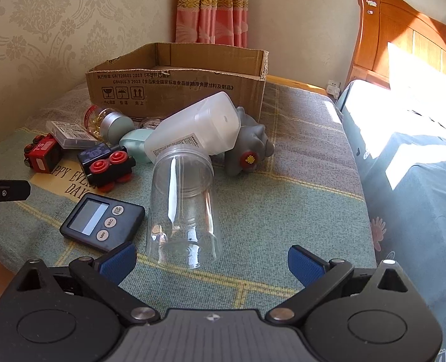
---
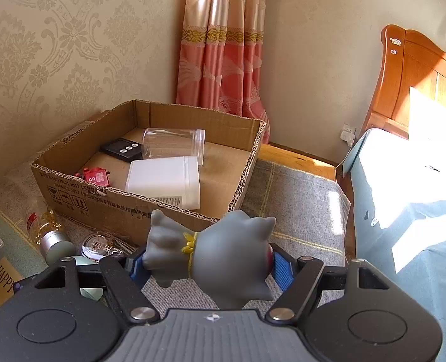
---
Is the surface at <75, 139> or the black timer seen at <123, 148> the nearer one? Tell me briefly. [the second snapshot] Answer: The nearer one is the surface at <75, 139>.
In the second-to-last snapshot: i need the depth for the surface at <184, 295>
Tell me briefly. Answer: Depth: 151 mm.
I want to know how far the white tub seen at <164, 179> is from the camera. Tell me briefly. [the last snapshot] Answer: Close to 256 mm.
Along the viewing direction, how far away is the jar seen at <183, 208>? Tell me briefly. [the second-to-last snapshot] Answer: It's 159 mm away.
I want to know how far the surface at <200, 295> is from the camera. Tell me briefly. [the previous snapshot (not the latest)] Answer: 153 mm or so.
